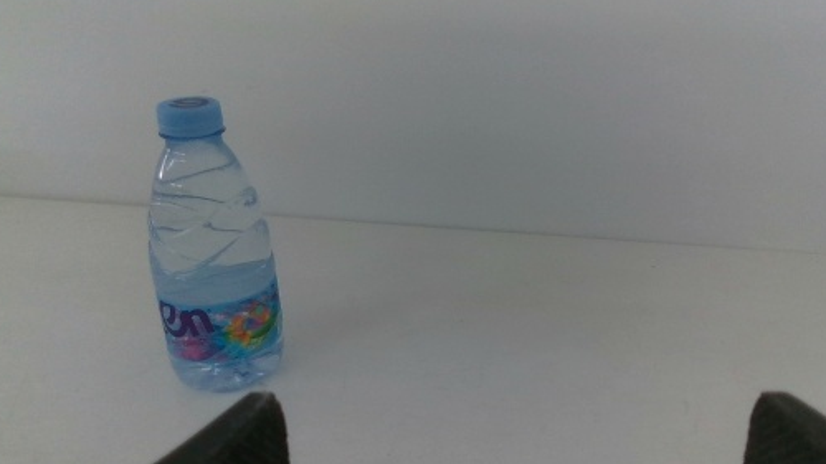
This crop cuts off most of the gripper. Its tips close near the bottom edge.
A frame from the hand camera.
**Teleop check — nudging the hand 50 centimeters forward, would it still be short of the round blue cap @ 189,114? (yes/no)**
No

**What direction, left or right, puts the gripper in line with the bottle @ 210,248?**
left

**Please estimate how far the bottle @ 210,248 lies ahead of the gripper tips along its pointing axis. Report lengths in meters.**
0.274

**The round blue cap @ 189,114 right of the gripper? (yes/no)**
No

